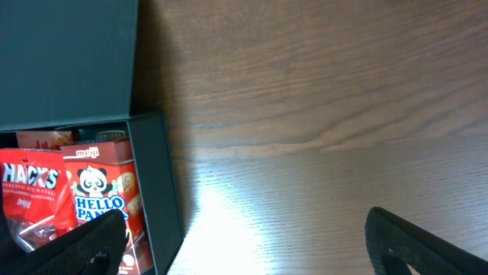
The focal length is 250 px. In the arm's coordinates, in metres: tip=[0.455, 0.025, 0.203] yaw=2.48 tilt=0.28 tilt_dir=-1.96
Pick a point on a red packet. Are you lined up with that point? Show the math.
Red packet: pixel (38, 202)
Going straight down, the gripper lands at: (256, 137)
Error right in the picture ≈ -0.241 m
Error up in the picture ≈ -0.070 m
Picture right, in the arm's axes = (cos(yaw), sin(yaw)) = (cos(2.48), sin(2.48)) = (-0.789, 0.614)
Picture up, in the arm's axes = (-sin(yaw), cos(yaw)) = (-0.614, -0.789)
Move = error right · picture right + error up · picture up = -0.241 · (-0.789, 0.614) + (-0.070) · (-0.614, -0.789) = (0.233, -0.093) m
Target = tip + move = (0.455, 0.025) + (0.233, -0.093) = (0.688, -0.068) m
Length of the move = √(0.233² + (-0.093)²) = 0.251 m
Lined up (within 0.02 m)? 0.251 ≥ 0.02, so no
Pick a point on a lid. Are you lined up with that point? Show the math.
Lid: pixel (69, 38)
Going straight down, the gripper lands at: (256, 137)
Error right in the picture ≈ -0.199 m
Error up in the picture ≈ 0.109 m
Picture right, in the arm's axes = (cos(yaw), sin(yaw)) = (cos(2.48), sin(2.48)) = (-0.789, 0.614)
Picture up, in the arm's axes = (-sin(yaw), cos(yaw)) = (-0.614, -0.789)
Move = error right · picture right + error up · picture up = -0.199 · (-0.789, 0.614) + 0.109 · (-0.614, -0.789) = (0.090, -0.208) m
Target = tip + move = (0.455, 0.025) + (0.090, -0.208) = (0.545, -0.183) m
Length of the move = √(0.090² + (-0.208)²) = 0.227 m
Lined up (within 0.02 m)? 0.227 ≥ 0.02, so no
